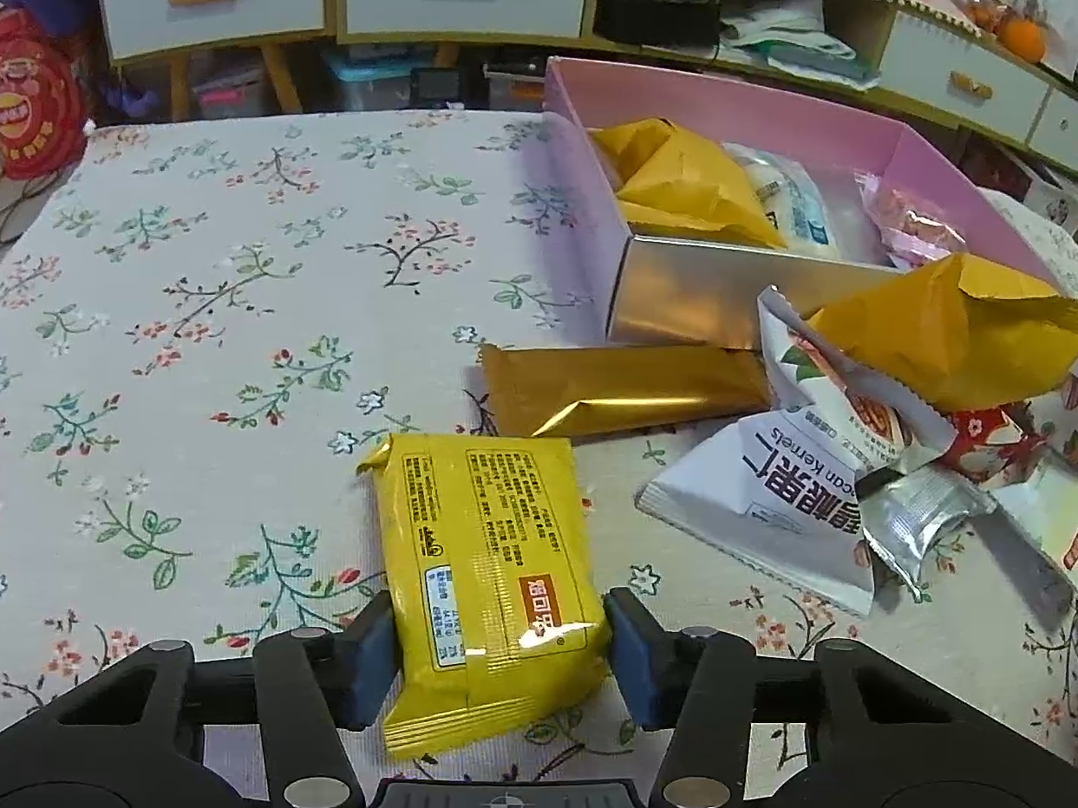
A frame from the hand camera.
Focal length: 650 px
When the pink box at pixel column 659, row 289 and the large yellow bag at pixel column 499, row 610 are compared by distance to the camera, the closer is the large yellow bag.
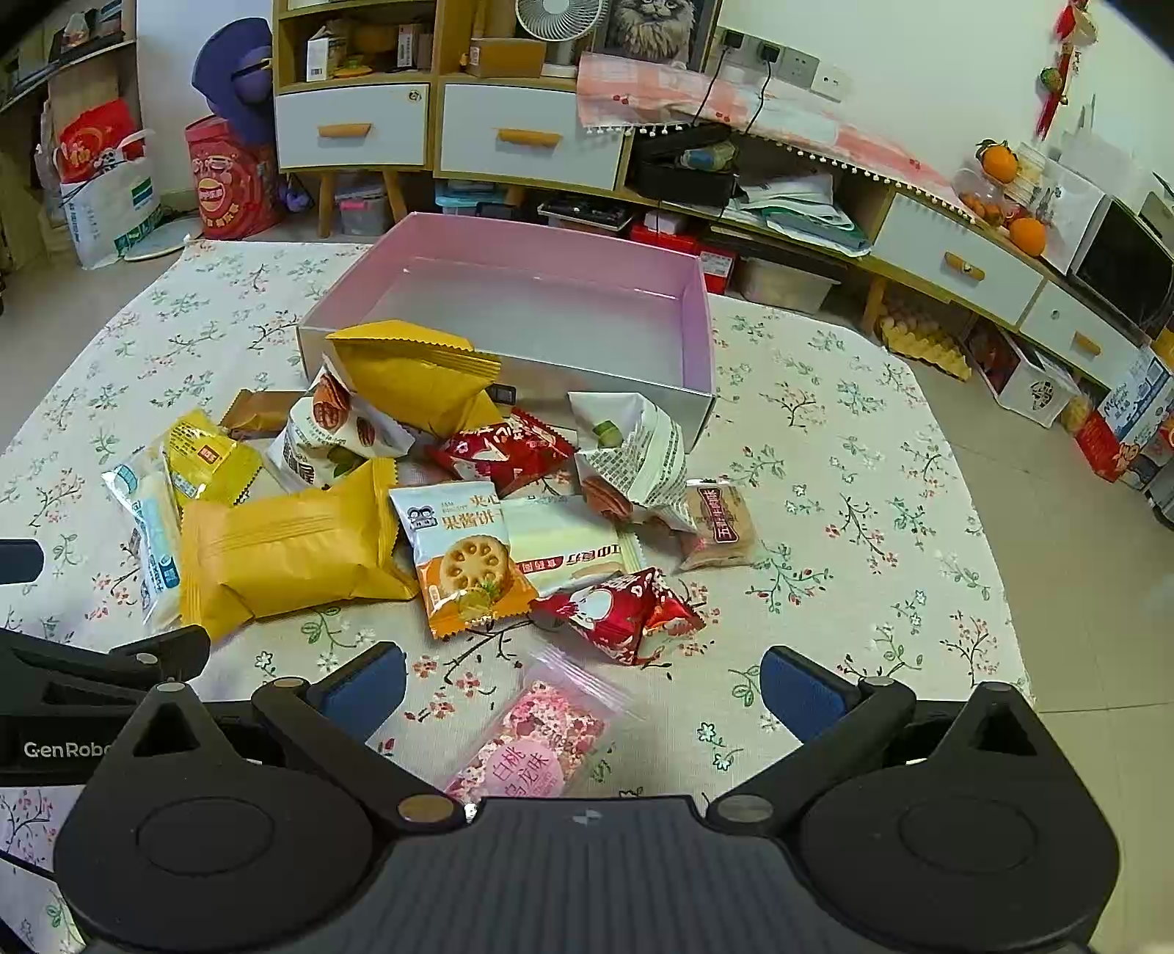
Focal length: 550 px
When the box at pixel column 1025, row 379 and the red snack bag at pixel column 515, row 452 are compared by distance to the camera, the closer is the red snack bag.
